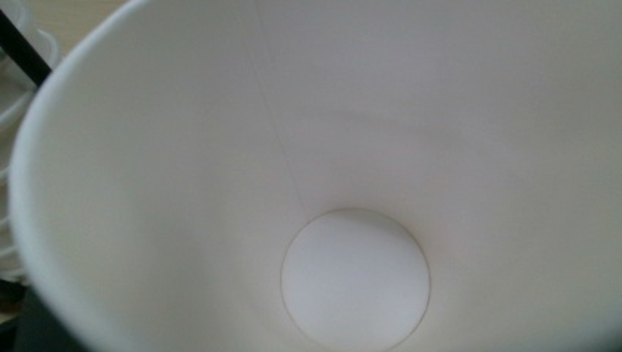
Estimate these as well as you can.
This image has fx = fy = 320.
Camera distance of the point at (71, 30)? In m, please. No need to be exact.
Its depth is about 0.32 metres.
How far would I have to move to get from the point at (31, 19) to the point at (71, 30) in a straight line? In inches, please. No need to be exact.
It comes to 3 inches.
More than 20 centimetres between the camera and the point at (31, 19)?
Yes
